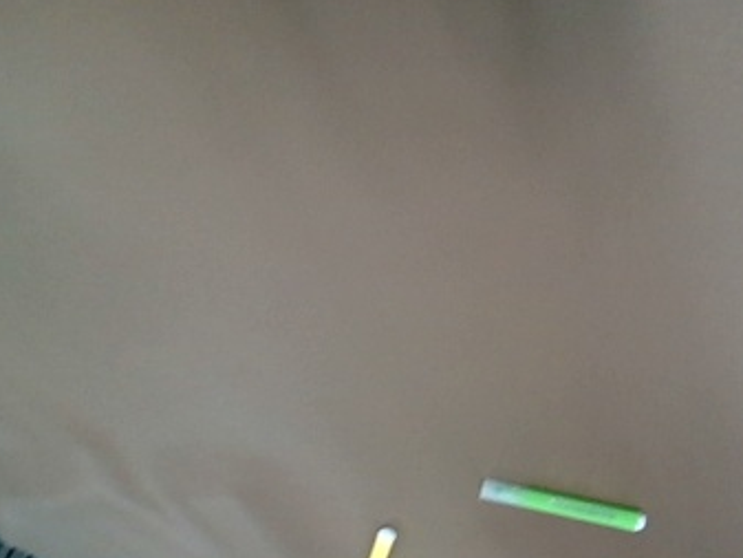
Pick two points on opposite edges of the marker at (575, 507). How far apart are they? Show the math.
Real size ≈ 13.2 cm
Edges: (482, 488), (644, 522)
Size in pixels = √((644 − 482)² + (522 − 488)²) = 166 px
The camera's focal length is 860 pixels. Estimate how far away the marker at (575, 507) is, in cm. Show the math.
Distance from the camera = focal length × real size / size in pixels = 860 × 13.2 / 166 = 68.4 cm
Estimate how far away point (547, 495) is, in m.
0.685
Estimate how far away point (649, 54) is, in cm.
40.2
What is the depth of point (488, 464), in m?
0.673
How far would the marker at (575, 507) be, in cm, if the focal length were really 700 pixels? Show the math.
Distance from the camera = focal length × real size / size in pixels = 700 × 13.2 / 166 = 55.7 cm
